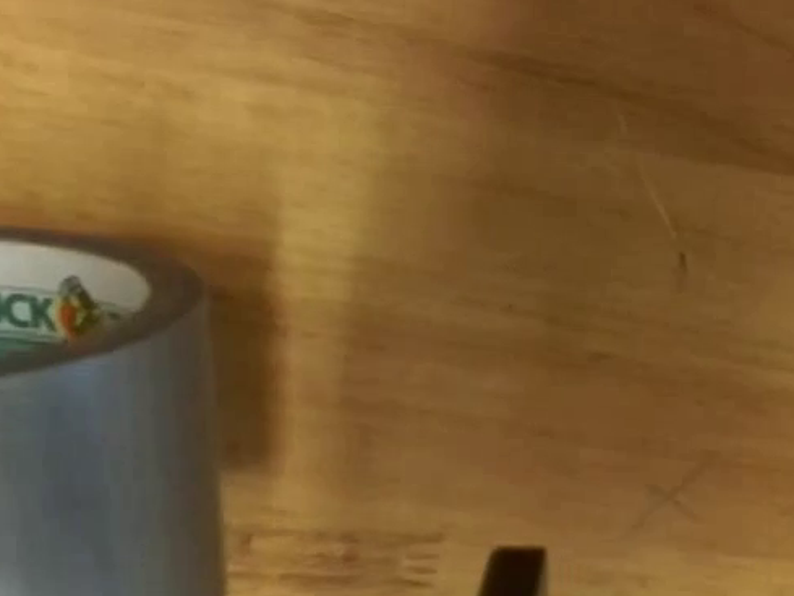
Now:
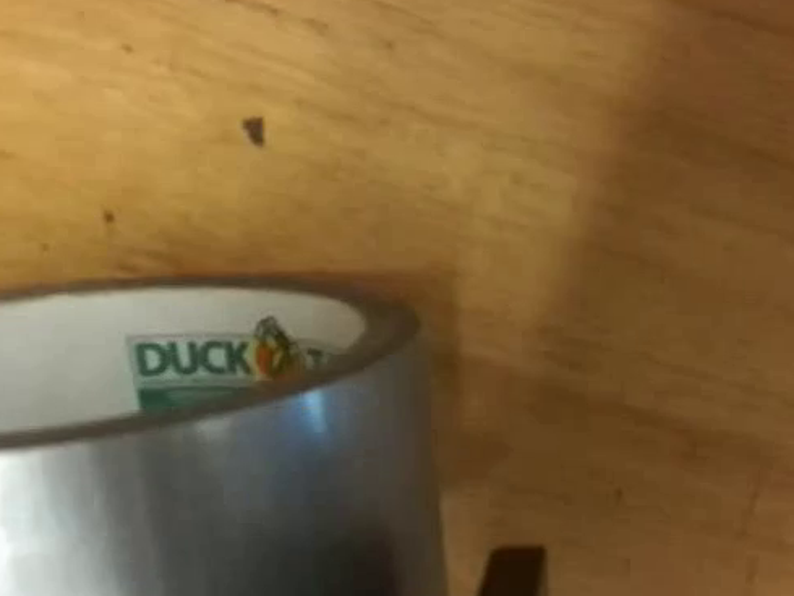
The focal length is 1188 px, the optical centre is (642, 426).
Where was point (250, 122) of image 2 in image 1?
out of view
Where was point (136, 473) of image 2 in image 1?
moved
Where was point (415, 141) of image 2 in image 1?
out of view
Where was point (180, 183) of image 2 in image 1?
out of view
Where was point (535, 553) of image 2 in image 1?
on the gripper
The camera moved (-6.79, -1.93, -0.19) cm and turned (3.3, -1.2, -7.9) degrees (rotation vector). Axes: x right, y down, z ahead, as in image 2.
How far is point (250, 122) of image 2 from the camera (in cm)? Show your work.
In image 1: out of view, so can't triangulate
Depth ≈ 18.9 cm
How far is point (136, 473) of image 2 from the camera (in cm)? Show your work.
In image 1: it moved, so can't triangulate
Depth ≈ 12.2 cm
